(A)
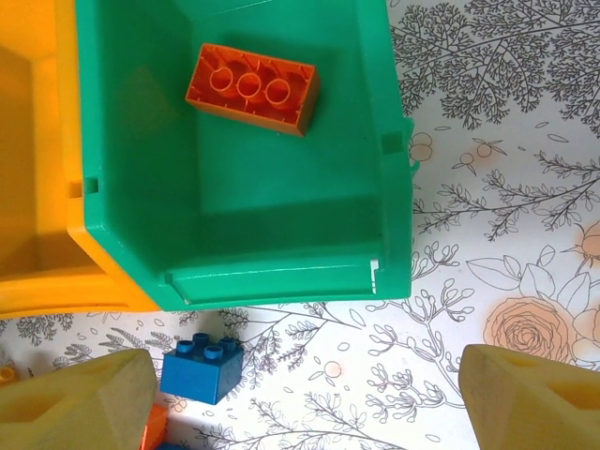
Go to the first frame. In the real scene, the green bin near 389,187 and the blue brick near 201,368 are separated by 12.8 centimetres, point to point.
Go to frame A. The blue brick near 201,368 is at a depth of 17.8 centimetres.
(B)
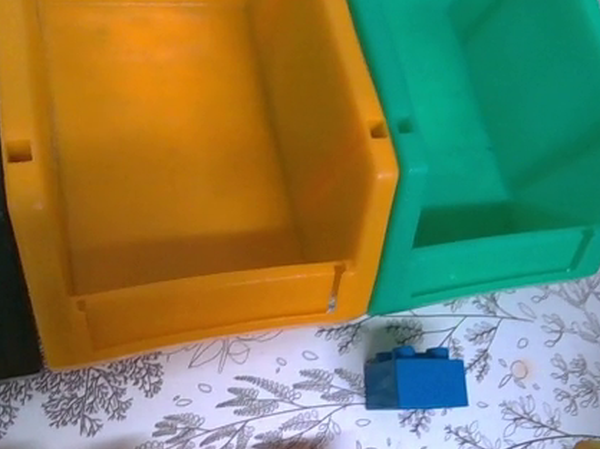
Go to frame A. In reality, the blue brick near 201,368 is 4.2 centimetres wide.
